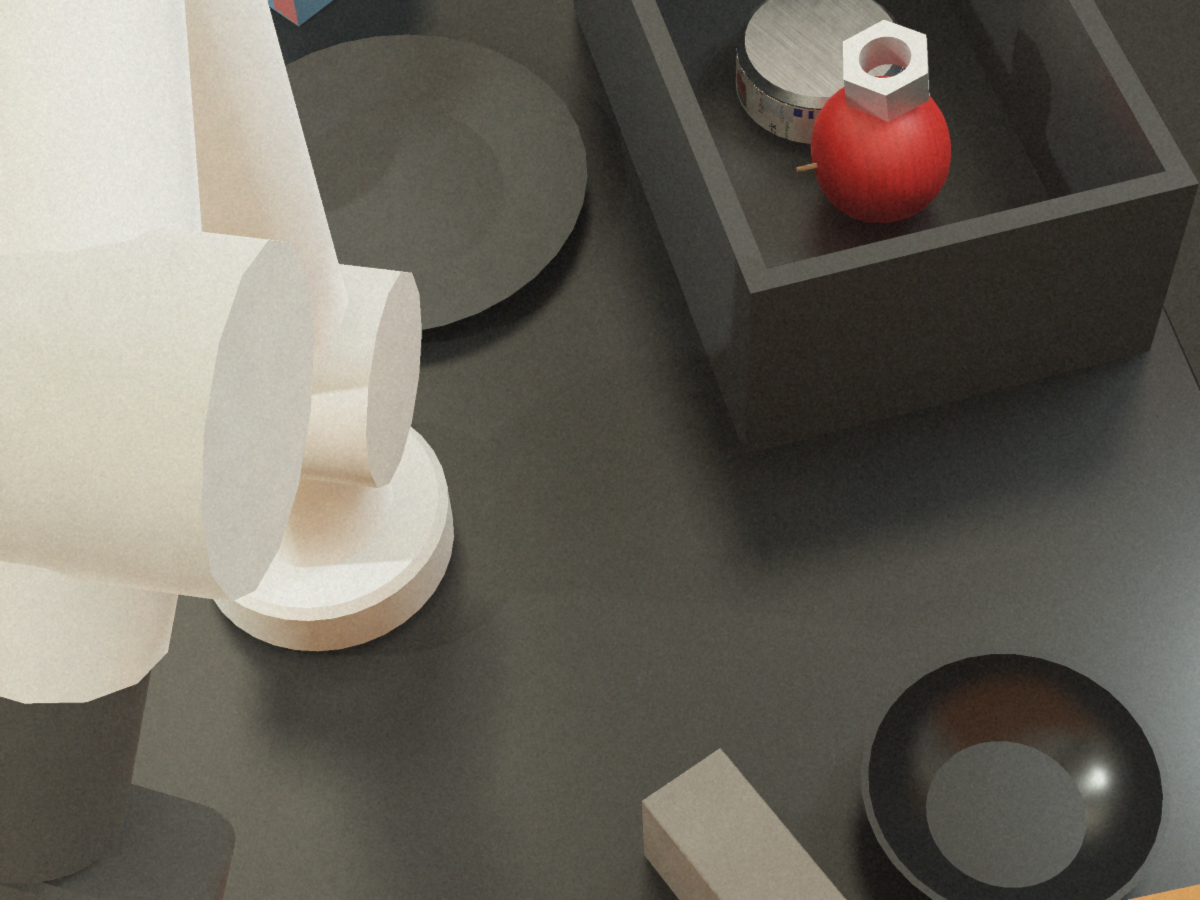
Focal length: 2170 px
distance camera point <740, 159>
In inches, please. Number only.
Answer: 43.2
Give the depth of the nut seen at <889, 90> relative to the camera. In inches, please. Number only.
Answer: 39.2
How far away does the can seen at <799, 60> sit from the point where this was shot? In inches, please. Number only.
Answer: 42.7
